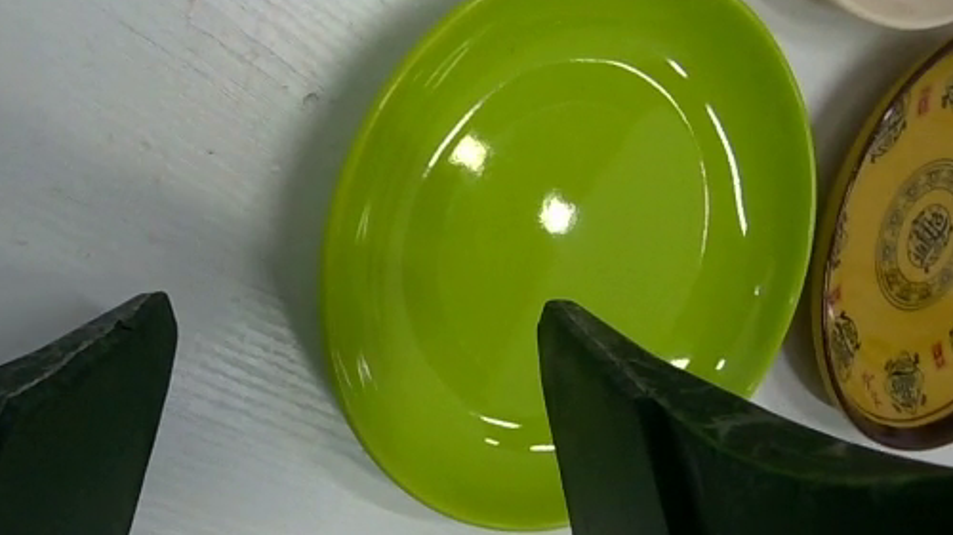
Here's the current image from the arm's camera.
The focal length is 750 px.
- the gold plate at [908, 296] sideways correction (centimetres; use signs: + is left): -19
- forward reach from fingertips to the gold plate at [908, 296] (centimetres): 7
